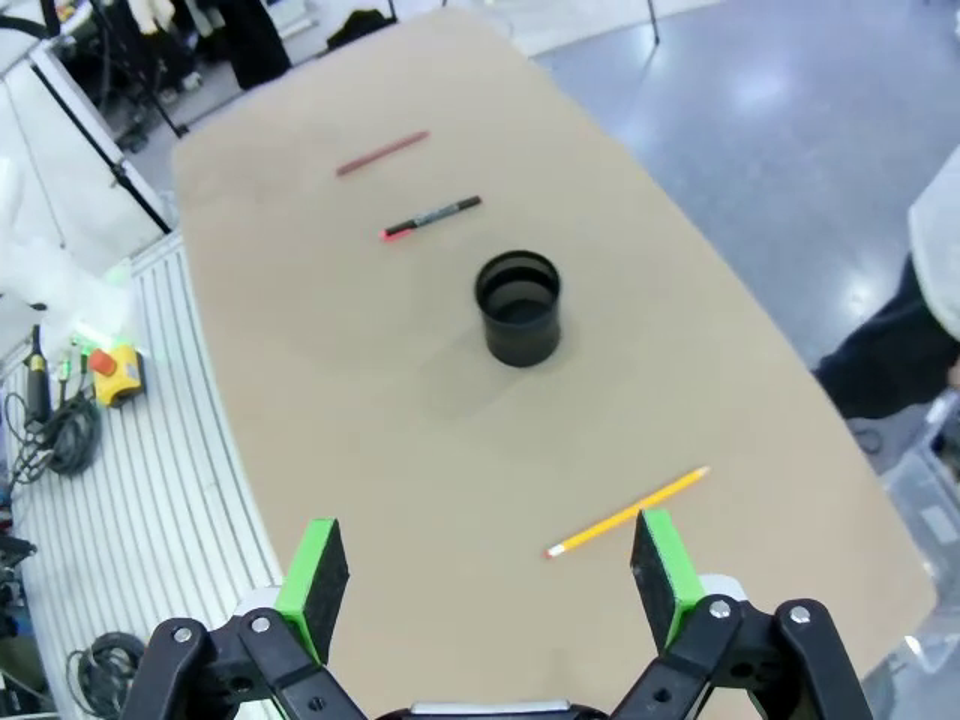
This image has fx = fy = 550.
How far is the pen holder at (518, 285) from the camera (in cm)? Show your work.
True size: about 11.9 cm
Edge pixels: (517, 251), (517, 366)
Size in pixels = 366 - 251 = 115 px
Distance = focal length * true size / size in pixels = 550 * 11.9 / 115 = 56.9 cm
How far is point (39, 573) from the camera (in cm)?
68.8
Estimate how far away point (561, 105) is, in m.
0.721
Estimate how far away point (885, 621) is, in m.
0.416
